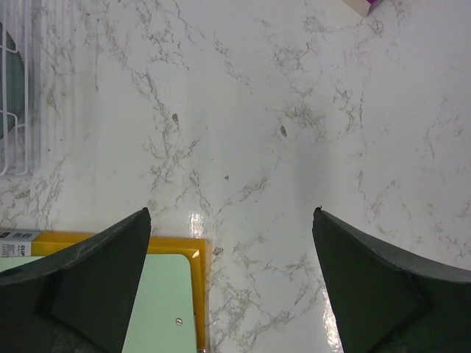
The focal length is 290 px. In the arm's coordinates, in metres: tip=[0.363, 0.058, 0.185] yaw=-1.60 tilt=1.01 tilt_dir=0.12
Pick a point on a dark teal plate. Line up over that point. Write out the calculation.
Dark teal plate: at (15, 65)
Going straight down, the gripper lands at: (268, 215)
Offset right in the image ≈ -0.317 m
Offset up in the image ≈ 0.194 m
Image right, in the arm's axes = (cos(yaw), sin(yaw)) = (cos(-1.60), sin(-1.60)) = (-0.029, -1.000)
Image up, in the arm's axes = (-sin(yaw), cos(yaw)) = (1.000, -0.029)
Move = offset right × image right + offset up × image up = -0.317 × (-0.029, -1.000) + 0.194 × (1.000, -0.029) = (0.203, 0.311) m
Target = tip + move = (0.363, 0.058) + (0.203, 0.311) = (0.566, 0.369) m
Length of the move = √(0.203² + 0.311²) = 0.371 m
Lined up before the move (within 0.02 m)? 0.371 ≥ 0.02, so no
